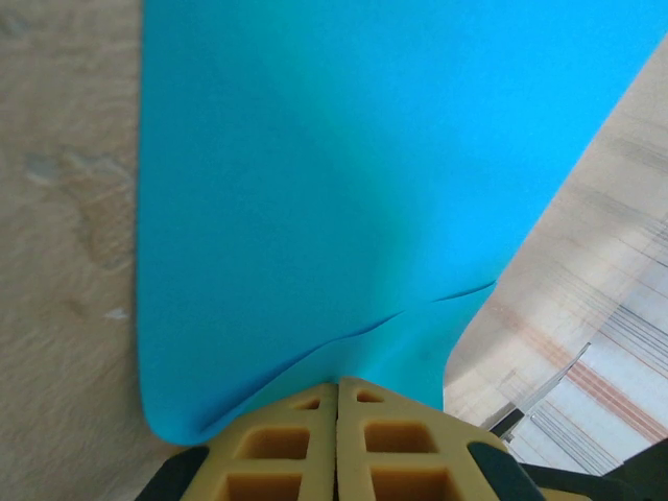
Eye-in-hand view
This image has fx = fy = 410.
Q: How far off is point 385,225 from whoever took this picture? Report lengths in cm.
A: 6.8 centimeters.
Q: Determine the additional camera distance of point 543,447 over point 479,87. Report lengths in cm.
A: 57.9 centimeters.
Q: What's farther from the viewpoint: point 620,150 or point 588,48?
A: Point 620,150.
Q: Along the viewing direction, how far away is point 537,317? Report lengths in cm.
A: 20.0 centimeters.
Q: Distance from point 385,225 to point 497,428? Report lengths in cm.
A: 42.7 centimeters.
